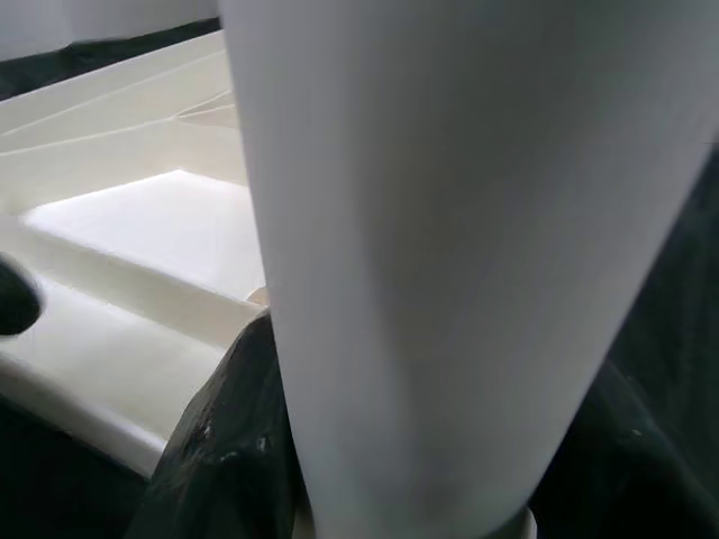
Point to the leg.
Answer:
[451,247]

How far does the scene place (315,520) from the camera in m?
0.064

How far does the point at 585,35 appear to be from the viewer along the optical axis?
0.136 feet

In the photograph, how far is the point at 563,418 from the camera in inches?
2.26

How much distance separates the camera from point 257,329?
0.224ft

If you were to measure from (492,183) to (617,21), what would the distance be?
18 millimetres

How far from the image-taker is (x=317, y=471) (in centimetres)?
6.1

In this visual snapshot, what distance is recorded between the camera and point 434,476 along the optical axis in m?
0.056

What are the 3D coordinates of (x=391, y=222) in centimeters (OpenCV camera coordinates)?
(0.3, -0.5, 5.2)

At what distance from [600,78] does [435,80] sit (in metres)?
0.016

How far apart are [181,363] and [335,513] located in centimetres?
11.6

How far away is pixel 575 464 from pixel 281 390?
3.9 cm

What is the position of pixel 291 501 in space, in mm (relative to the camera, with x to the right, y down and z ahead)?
(-9, 31, 59)

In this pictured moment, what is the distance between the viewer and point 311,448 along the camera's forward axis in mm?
60

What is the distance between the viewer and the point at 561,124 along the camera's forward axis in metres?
0.046
